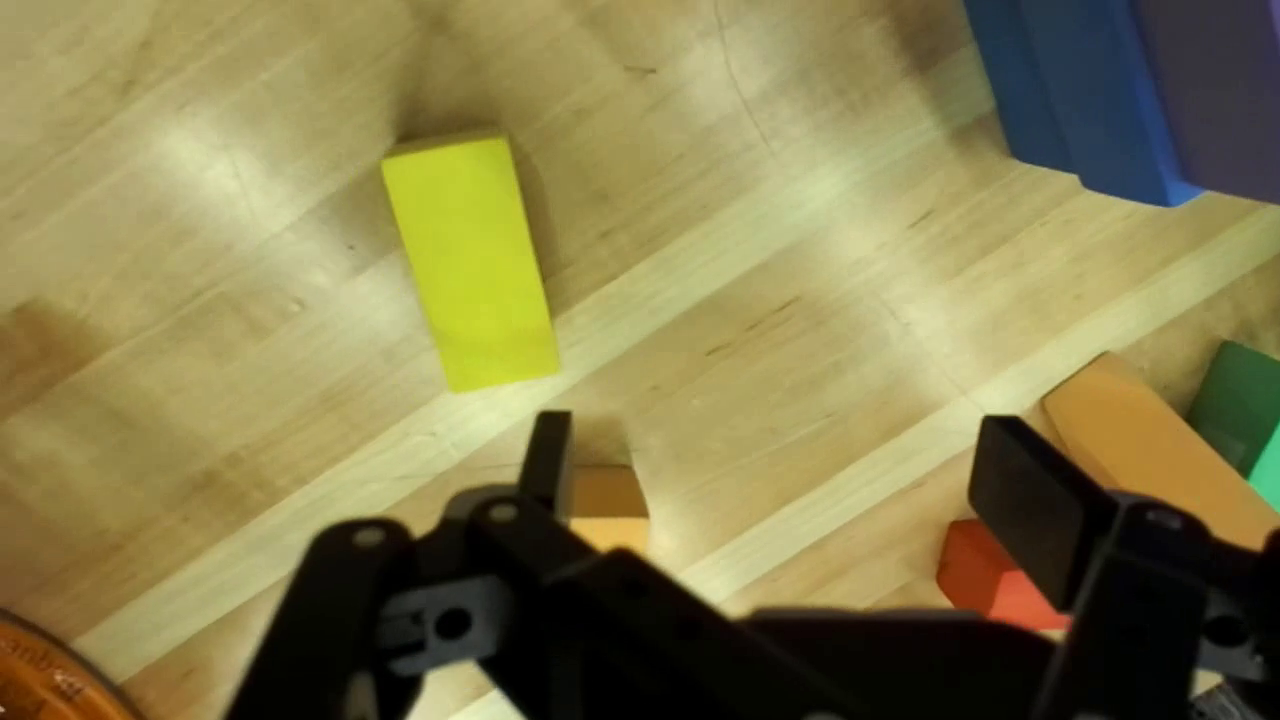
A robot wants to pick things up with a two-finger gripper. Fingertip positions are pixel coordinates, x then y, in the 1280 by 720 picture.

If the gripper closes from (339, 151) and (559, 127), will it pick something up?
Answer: Yes

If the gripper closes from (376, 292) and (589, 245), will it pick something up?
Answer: Yes

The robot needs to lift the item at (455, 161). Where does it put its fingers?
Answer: [[390, 267], [565, 233]]

